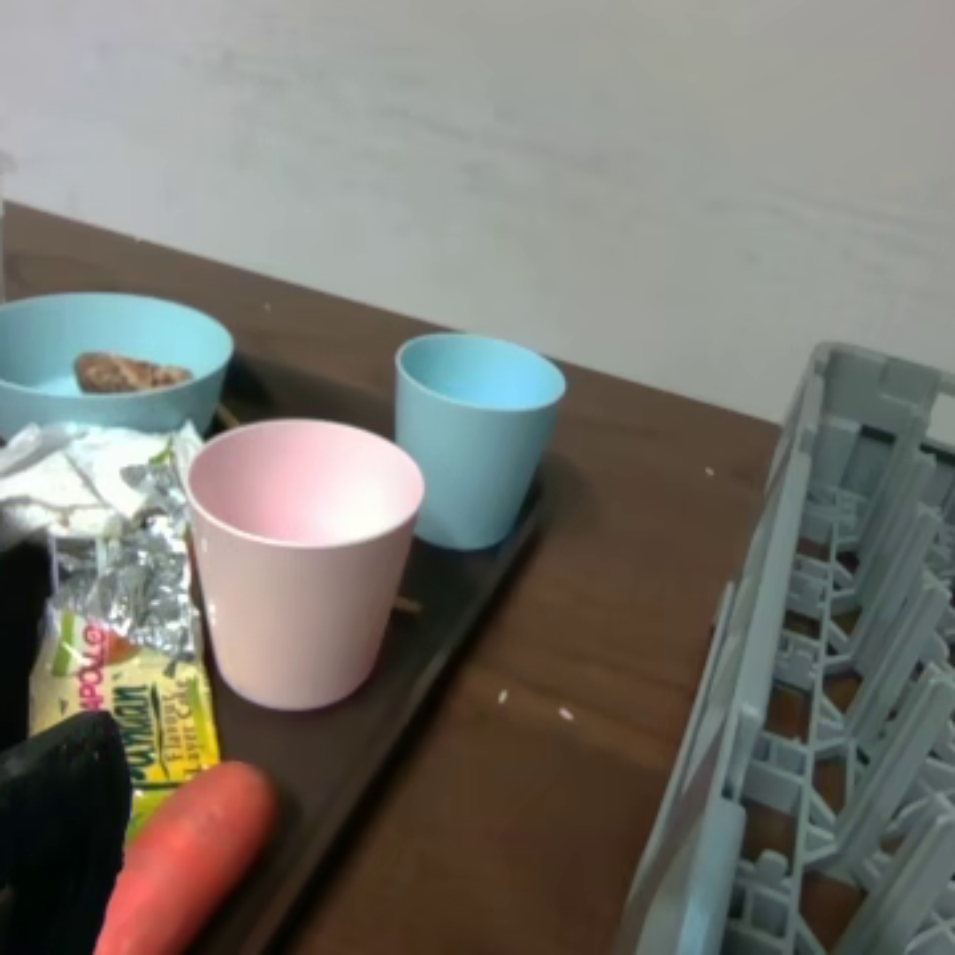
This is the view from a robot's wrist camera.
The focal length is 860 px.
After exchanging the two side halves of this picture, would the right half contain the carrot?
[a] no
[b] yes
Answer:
b
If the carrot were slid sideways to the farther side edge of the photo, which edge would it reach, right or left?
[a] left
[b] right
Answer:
b
